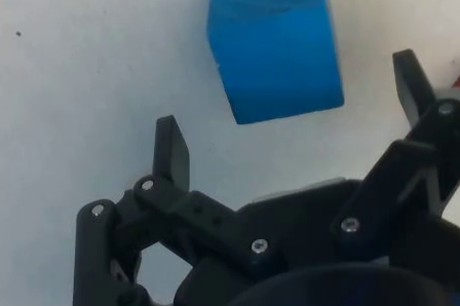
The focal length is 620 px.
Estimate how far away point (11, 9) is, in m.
0.303
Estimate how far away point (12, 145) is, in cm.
36.2
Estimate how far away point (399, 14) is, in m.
0.292
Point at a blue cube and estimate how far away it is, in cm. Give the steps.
Location: (271, 32)
Endpoints: (211, 50), (332, 28)
Apparent size = √((332 - 211)² + (50 - 28)²) = 123 px
Actual size ≈ 4.8 cm
Distance from the camera = focal length · actual size / apparent size = 620 · 4.8 / 123 = 24.2 cm
